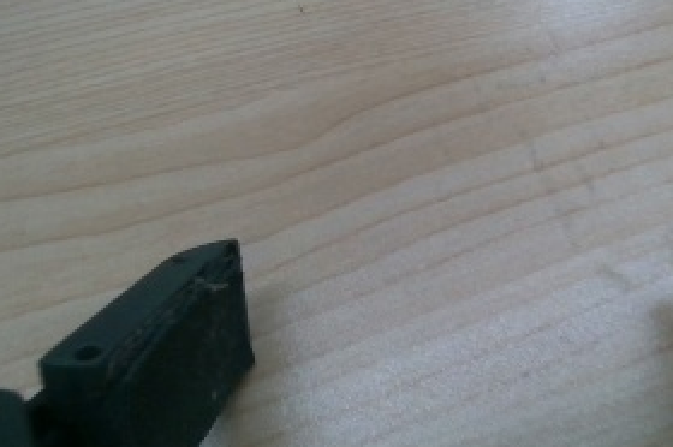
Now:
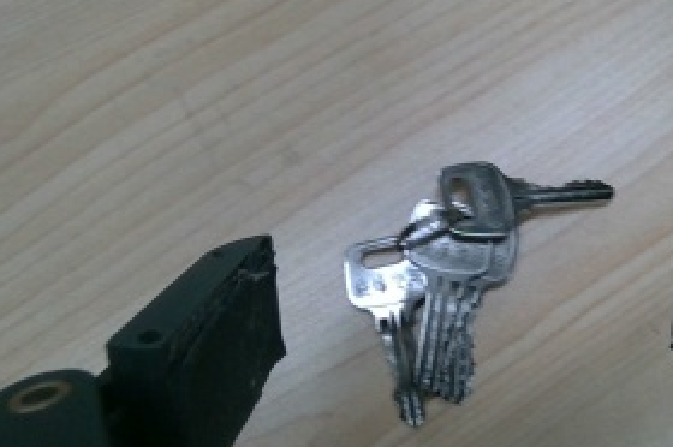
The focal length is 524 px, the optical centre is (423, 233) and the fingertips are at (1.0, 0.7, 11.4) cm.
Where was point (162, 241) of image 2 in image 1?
[488, 331]
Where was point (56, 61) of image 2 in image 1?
[369, 69]
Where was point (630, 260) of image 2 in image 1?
out of view
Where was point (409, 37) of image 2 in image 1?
out of view
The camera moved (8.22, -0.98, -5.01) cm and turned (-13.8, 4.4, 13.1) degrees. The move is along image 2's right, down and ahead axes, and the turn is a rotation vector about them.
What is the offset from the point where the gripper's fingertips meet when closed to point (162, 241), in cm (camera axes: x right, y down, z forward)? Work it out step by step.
In image 1: (488, 331)
Lens distortion: small
Without the rotation = (488, 331) rotated by (13.8, -4.4, -13.1) degrees = (453, 192)
Disparity in x = 453 - 162 = 291 px
Pixels from centre = 453 - 423 = 30 px
Depth = (focal length * move right - pixels from centre * move ahead) / disparity = (524 * 8.22 - 30 * (-5.01)) / 291 = (4307.28 - (-150.3)) / 291 = 4457.58 / 291 = 15.3 cm
Right of the camera = (x - centre x) * depth / focal length = (162 - 423) * 15.3 / 524 = -7.6 cm
Down from the camera = (y - centre y) * depth / focal length = (241 - 233) * 15.3 / 524 = 0.2 cm
From the fingertips = (right, down, depth) - fingertips = (-7.6, 0.2, 15.3) - (1.0, 0.7, 11.4) = (-8.6, -0.5, 3.9) cm
Would closing now pinch that exact spot? no
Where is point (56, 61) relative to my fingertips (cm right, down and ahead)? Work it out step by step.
In image 1: (369, 69)
Lens distortion: small
Without the rotation = (369, 69) rotated by (13.8, -4.4, -13.1) degrees = (263, -62)
Disparity in x = 263 - 56 = 207 px
Pixels from centre = 263 - 423 = -160 px
Depth = (focal length * move right - pixels from centre * move ahead) / disparity = (524 * 8.22 - (-160) * (-5.01)) / 207 = (4307.28 - 801.6) / 207 = 3505.68 / 207 = 16.9 cm
Right of the camera ≈ -12.0 cm
Down from the camera ≈ -5.7 cm
From the fingertips = (right, down, depth) - fingertips = (-12.0, -5.7, 16.9) - (1.0, 0.7, 11.4) = (-13.0, -6.4, 5.5) cm
Would closing now pinch that exact spot? no
